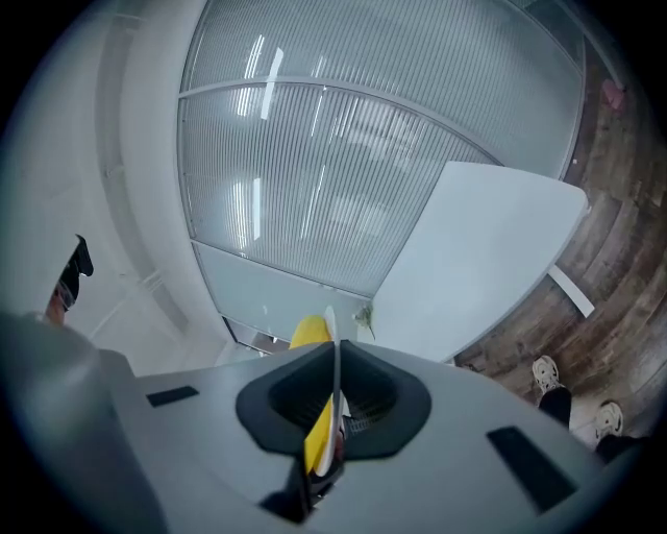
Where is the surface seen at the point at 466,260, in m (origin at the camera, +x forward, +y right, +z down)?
(0.369, 0.372, -0.012)

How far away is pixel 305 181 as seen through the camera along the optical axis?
743mm

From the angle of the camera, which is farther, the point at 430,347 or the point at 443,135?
the point at 443,135

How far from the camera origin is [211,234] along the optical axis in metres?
1.053

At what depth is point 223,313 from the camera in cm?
182.5

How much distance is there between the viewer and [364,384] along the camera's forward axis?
3.07 inches

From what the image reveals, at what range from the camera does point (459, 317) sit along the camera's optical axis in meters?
0.332

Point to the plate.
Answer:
(330, 325)

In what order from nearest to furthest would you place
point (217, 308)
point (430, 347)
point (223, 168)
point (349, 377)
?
point (349, 377) < point (430, 347) < point (223, 168) < point (217, 308)

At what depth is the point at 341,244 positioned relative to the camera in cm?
91.7

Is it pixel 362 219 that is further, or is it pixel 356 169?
pixel 362 219

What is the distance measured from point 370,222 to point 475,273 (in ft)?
1.888

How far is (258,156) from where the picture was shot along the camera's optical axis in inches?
27.32

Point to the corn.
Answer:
[309,334]

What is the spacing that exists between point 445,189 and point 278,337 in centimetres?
211.4

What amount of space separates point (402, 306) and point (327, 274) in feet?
1.820

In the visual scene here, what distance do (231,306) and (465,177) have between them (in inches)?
87.10

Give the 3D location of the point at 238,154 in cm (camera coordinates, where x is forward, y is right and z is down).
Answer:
(69.4, -53.9, -61.5)

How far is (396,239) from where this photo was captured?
83.9 cm
